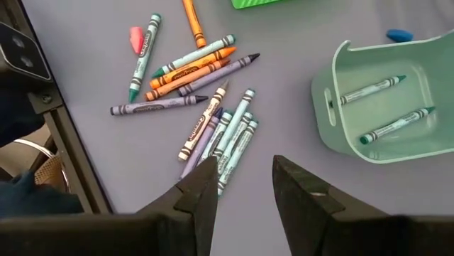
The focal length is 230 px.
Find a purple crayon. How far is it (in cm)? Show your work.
Pixel: (235, 66)
Endpoints: (178, 93), (259, 55)
Apparent span = sqrt((259 - 178)^2 + (93 - 55)^2) = 89 px
Actual span ≈ 9.1 cm
Depth = focal length * actual span / apparent span = 230 * 9.1 / 89 = 23.5 cm
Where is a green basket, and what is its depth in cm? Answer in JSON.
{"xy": [418, 59], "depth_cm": 24.7}
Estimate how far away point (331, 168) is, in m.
0.236
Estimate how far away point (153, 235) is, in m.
0.036
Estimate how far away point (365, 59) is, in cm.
23.3
